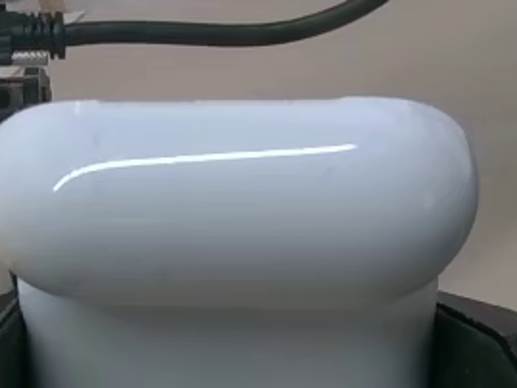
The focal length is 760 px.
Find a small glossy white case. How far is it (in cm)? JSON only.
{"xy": [229, 264], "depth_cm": 7.4}
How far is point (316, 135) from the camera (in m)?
0.073
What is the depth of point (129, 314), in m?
0.086
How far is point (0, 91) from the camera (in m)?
0.227
